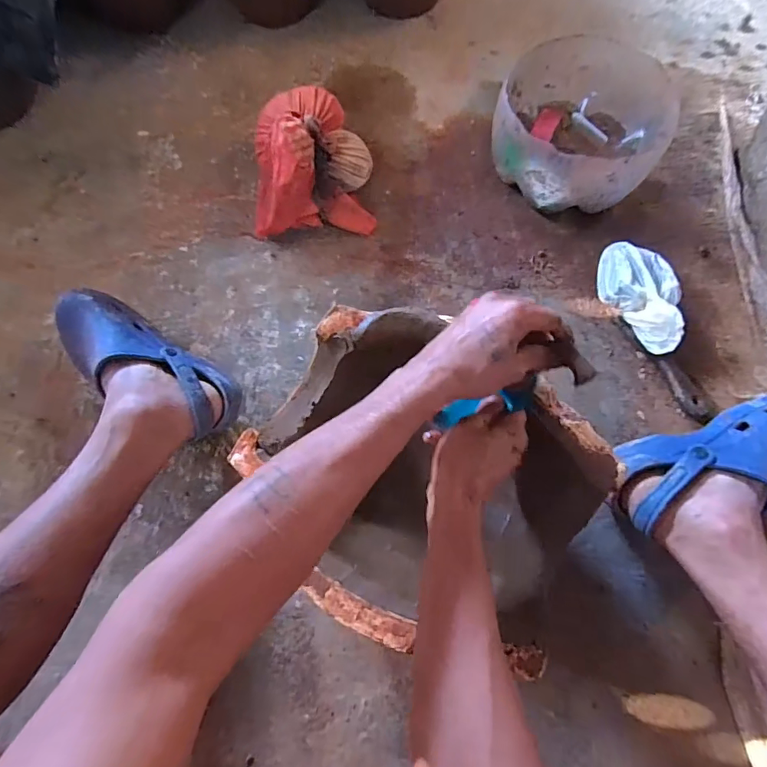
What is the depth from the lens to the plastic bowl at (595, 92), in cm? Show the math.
Edge pixels: (491, 123), (678, 123)
True size across the line of sight ≈ 28.8 cm
Size in the image = 678 - 491 = 187 px
Focal length ≈ 450 px
Depth = focal length × true size / size in the image = 450 × 28.8 / 187 = 69.3 cm
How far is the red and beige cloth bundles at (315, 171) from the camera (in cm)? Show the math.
Edge pixels: (313, 85), (313, 227)
True size across the line of sight ≈ 21.3 cm
Size in the image = 227 - 85 = 142 px
Depth = focal length × true size / size in the image = 450 × 21.3 / 142 = 67.5 cm
